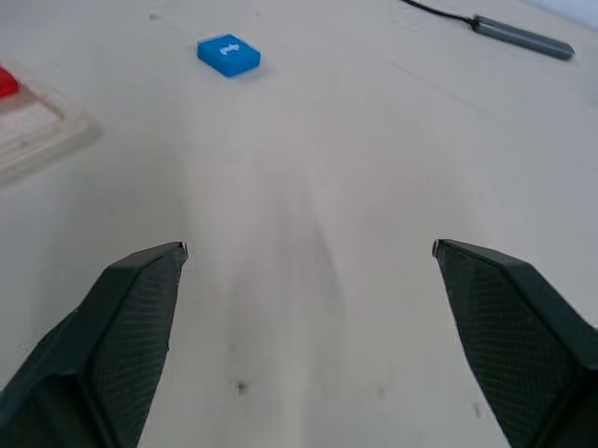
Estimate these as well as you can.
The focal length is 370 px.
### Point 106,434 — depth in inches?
2.4 inches

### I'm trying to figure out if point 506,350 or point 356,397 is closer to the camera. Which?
point 506,350

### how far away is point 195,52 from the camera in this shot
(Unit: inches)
10.8 inches

